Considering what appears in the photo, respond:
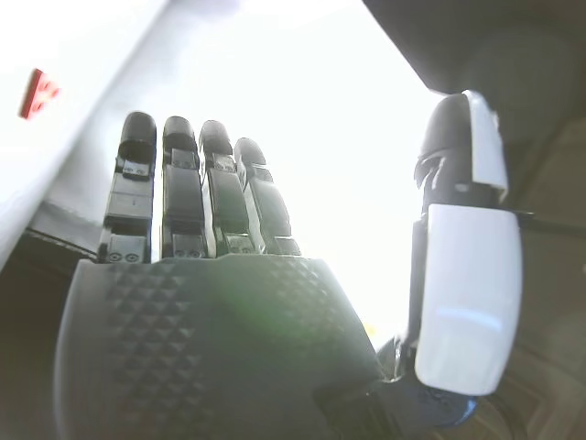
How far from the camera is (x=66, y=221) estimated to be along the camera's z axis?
437mm
